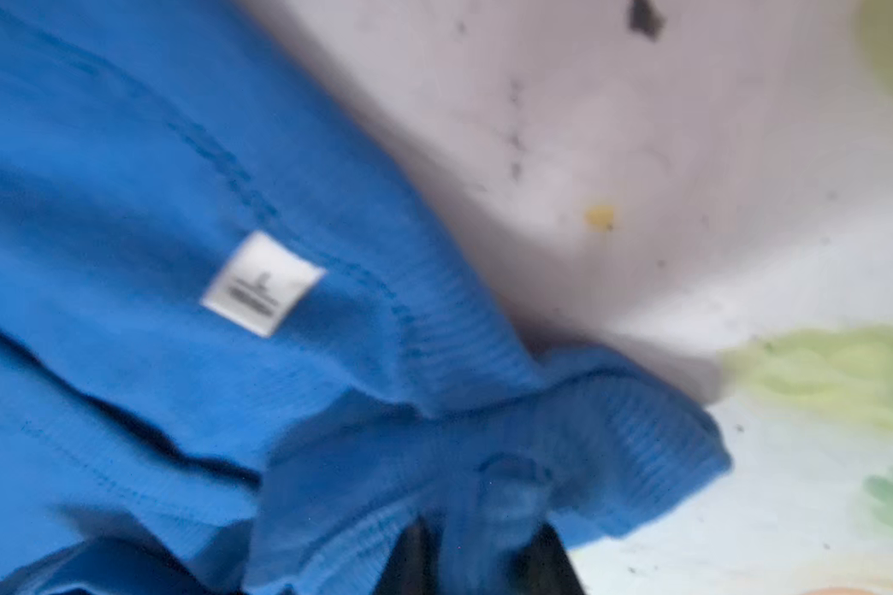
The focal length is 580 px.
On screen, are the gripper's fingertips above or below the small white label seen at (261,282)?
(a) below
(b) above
(a) below

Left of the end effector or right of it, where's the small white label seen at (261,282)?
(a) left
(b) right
(a) left

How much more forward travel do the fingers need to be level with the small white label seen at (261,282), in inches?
0.6 inches

